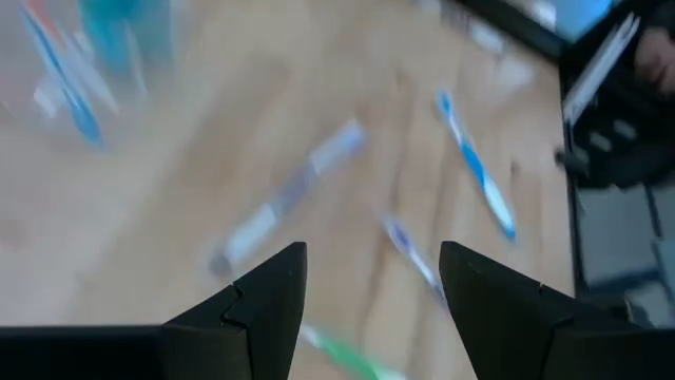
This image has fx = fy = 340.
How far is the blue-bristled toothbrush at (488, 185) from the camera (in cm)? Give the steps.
Real size: about 18.4 cm
Opposite edges: (438, 94), (516, 235)
Size in pixels = sqrt((516 - 438)^2 + (235 - 94)^2) = 161 px
Distance = focal length * real size / size in pixels = 340 * 18.4 / 161 = 38.9 cm
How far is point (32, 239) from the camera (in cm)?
21.2
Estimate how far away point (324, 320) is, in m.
0.256
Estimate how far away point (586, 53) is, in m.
0.519
